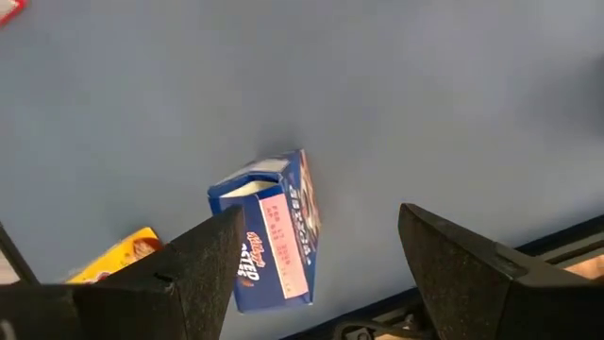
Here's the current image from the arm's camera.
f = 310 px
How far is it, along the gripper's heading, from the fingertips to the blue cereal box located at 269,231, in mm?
around 39 mm
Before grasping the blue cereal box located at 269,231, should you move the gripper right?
no
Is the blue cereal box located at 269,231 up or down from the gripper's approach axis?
down
